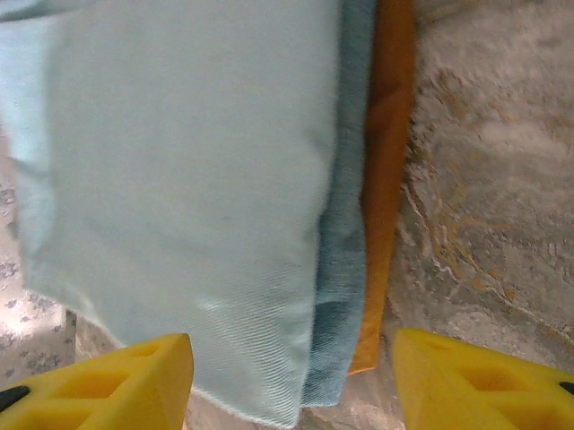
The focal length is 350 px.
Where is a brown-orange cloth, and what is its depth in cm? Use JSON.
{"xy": [393, 48], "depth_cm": 19.7}
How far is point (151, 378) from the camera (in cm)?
7.0
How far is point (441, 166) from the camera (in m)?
0.197
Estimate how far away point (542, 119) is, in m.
0.166
